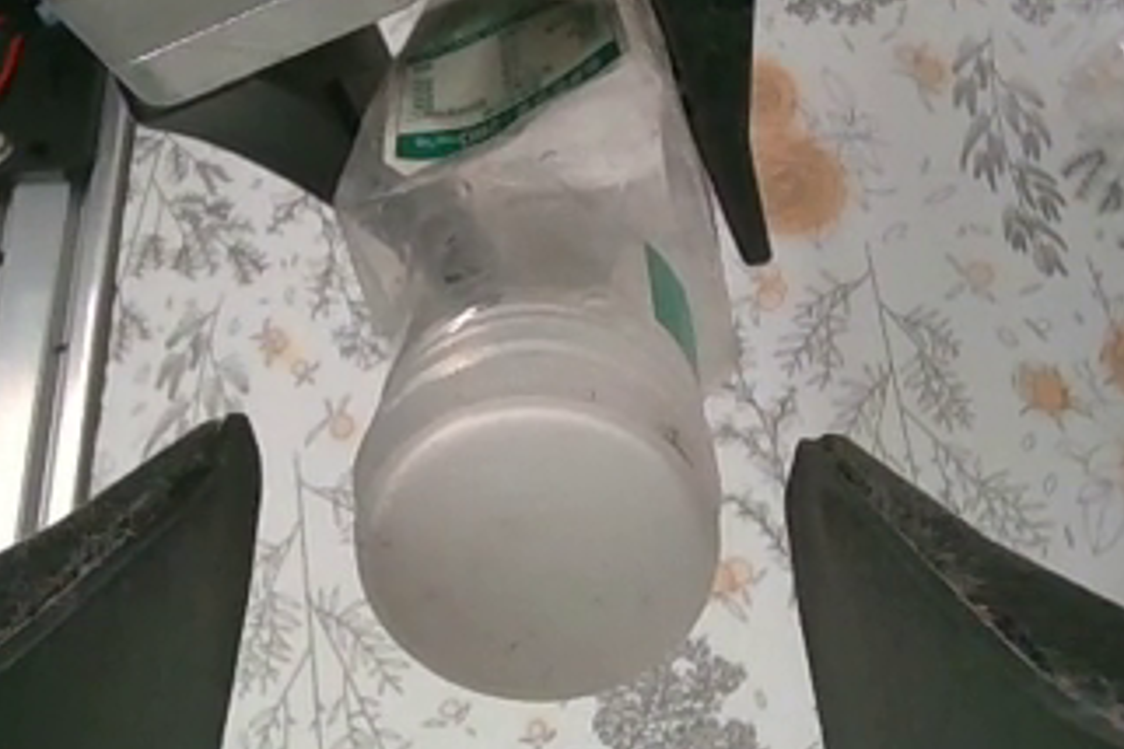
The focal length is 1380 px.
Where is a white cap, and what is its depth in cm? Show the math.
Location: (540, 491)
Edges: (539, 309), (539, 698)
Span in pixels = 698 - 309 = 389 px
Physical span ≈ 4.3 cm
Distance = focal length × physical span / span in pixels = 1380 × 4.3 / 389 = 15.3 cm
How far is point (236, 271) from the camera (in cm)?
51.9
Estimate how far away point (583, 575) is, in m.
0.146
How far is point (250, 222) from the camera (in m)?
0.528
